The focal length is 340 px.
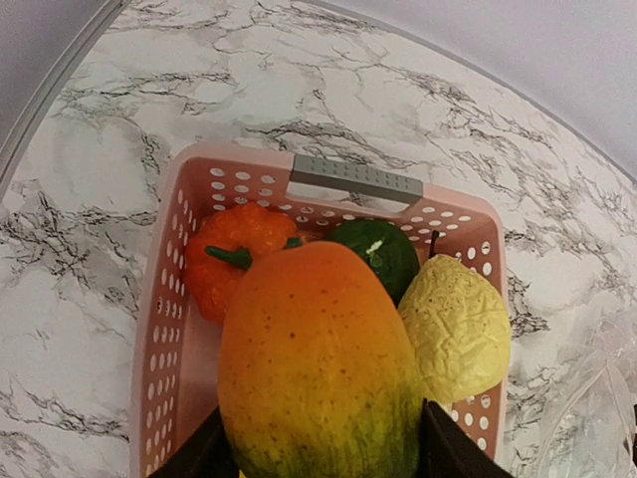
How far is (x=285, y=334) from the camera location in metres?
0.076

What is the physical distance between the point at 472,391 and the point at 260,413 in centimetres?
12.5

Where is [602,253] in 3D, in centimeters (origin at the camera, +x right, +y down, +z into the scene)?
(39.7, 1.0, 36.6)

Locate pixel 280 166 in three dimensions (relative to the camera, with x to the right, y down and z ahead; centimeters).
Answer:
(-2.4, -4.3, 17.7)

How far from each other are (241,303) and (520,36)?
482 mm

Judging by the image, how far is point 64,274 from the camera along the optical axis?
7.95 inches

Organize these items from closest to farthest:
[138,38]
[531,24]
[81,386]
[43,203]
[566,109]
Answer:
1. [81,386]
2. [43,203]
3. [138,38]
4. [531,24]
5. [566,109]

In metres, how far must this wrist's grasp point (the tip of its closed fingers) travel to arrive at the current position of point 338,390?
0.032

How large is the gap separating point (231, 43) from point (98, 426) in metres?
0.362

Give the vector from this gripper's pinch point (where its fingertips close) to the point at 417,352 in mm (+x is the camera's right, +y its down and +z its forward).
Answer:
(45, -1, 63)

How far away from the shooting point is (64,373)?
0.602 ft

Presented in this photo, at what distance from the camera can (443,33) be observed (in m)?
0.375

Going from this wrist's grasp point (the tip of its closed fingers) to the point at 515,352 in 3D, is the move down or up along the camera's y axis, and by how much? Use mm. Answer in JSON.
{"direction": "down", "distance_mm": 51}

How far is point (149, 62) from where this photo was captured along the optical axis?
26.5cm

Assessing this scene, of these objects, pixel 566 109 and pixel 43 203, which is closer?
pixel 43 203

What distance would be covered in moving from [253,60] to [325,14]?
127 mm

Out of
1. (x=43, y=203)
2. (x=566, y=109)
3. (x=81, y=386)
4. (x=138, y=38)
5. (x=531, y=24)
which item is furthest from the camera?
(x=566, y=109)

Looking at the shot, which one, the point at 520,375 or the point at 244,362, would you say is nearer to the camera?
the point at 244,362

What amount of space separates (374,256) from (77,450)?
0.261 meters

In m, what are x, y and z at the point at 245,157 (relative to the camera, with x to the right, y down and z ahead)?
(-0.042, -0.047, 0.173)

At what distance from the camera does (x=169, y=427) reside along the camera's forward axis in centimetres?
17.6

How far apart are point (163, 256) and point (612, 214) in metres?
0.598

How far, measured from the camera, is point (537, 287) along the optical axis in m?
0.312

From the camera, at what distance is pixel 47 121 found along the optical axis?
0.223 m

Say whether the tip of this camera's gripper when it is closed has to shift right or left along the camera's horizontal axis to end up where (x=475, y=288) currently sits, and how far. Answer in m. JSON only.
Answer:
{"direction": "right", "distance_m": 0.078}

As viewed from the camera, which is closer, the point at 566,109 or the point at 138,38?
the point at 138,38

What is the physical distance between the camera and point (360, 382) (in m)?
0.071
